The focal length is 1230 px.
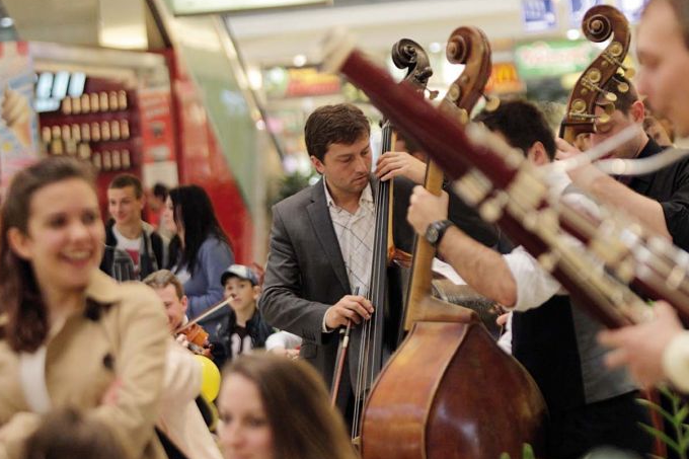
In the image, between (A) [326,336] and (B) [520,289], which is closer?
(B) [520,289]

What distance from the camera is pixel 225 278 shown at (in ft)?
21.0

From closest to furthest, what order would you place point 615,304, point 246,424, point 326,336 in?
point 615,304, point 246,424, point 326,336

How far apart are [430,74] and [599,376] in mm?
1205

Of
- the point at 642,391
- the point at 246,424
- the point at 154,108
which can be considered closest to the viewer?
the point at 246,424

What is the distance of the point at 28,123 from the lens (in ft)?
32.7

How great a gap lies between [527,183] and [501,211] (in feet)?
0.38

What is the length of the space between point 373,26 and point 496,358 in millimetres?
19274

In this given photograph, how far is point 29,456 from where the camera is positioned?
7.17ft

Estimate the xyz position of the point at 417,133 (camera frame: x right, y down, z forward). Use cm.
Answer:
(13, -17, 221)

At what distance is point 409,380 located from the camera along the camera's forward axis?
10.3 feet

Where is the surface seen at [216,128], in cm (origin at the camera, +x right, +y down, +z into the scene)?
(-127, -100, 1219)

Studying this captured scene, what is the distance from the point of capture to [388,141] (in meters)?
4.11

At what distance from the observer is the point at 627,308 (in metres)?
2.12

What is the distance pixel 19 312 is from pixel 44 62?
8.32 meters

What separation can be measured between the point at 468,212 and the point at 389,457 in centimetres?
133

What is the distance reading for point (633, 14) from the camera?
14482 millimetres

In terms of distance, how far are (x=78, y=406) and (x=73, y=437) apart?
24cm

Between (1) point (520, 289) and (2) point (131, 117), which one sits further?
(2) point (131, 117)

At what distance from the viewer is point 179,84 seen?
11.8 metres

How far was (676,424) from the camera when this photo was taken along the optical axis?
8.42 feet

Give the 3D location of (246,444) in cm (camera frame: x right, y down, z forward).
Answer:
(-20, 44, 253)

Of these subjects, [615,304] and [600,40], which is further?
[600,40]
